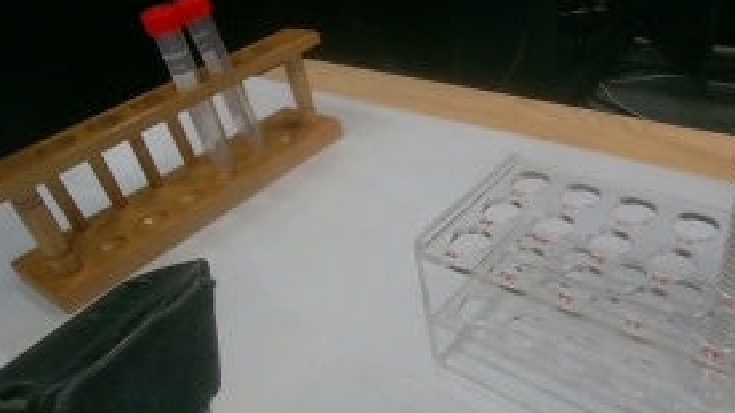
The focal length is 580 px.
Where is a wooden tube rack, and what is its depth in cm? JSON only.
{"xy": [83, 257], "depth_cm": 35.9}
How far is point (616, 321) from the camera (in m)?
0.19
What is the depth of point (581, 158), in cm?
40.1
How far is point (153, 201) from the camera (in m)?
0.40
